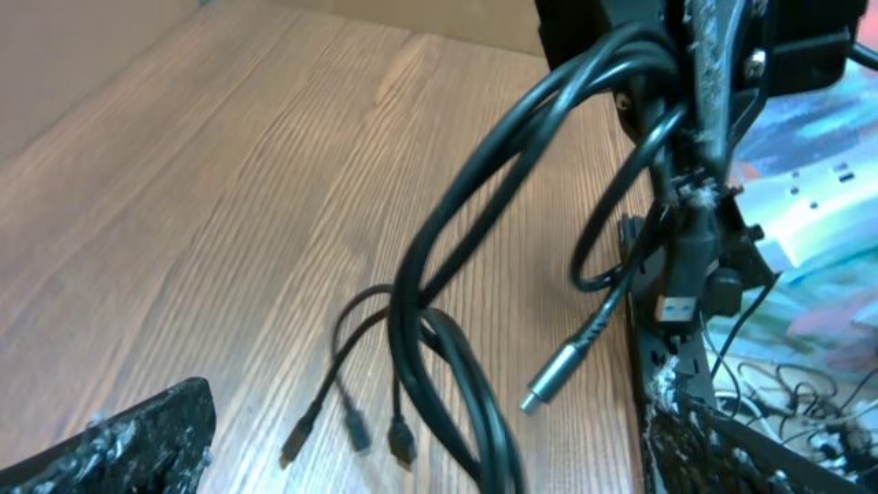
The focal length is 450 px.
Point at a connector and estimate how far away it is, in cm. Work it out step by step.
Pixel: (354, 424)
Opposite edges: (350, 408), (364, 451)
Size in the image = sqrt((364 - 350)^2 + (451 - 408)^2) = 45 px
True size: about 3.8 cm
Depth = focal length * true size / size in the image = 450 * 3.8 / 45 = 38.0 cm
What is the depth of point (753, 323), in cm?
133.6
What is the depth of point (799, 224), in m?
0.318
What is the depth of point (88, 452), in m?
0.064
